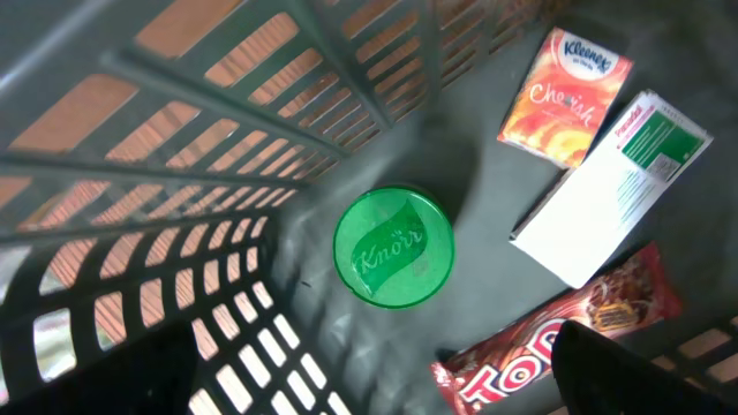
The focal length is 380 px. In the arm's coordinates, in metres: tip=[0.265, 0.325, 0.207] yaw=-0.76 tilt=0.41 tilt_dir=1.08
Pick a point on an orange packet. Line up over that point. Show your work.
Orange packet: at (578, 74)
Spot straight below the gripper: (392, 258)
Error right in the picture ~ 0.110 m
Error up in the picture ~ 0.107 m
Picture right, in the arm's axes = (cos(yaw), sin(yaw)) = (cos(-0.76), sin(-0.76)) = (0.725, -0.689)
Picture up, in the arm's axes = (-sin(yaw), cos(yaw)) = (0.689, 0.725)
Move = error right * picture right + error up * picture up = 0.110 * (0.725, -0.689) + 0.107 * (0.689, 0.725) = (0.153, 0.002) m
New position = tip + move = (0.265, 0.325) + (0.153, 0.002) = (0.418, 0.327) m
Distance to move = sqrt(0.153**2 + 0.002**2) = 0.153 m
Lined up before the move (within 0.02 m)? 0.153 >= 0.02, so no
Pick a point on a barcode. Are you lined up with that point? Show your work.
Barcode: at (664, 166)
Spot straight below the gripper: (392, 258)
Error right in the picture ~ 0.168 m
Error up in the picture ~ 0.052 m
Picture right, in the arm's axes = (cos(yaw), sin(yaw)) = (cos(-0.76), sin(-0.76)) = (0.725, -0.689)
Picture up, in the arm's axes = (-sin(yaw), cos(yaw)) = (0.689, 0.725)
Move = error right * picture right + error up * picture up = 0.168 * (0.725, -0.689) + 0.052 * (0.689, 0.725) = (0.158, -0.078) m
New position = tip + move = (0.265, 0.325) + (0.158, -0.078) = (0.423, 0.247) m
Distance to move = sqrt(0.158**2 + (-0.078)**2) = 0.176 m
Lined up (within 0.02 m)? 0.176 >= 0.02, so no
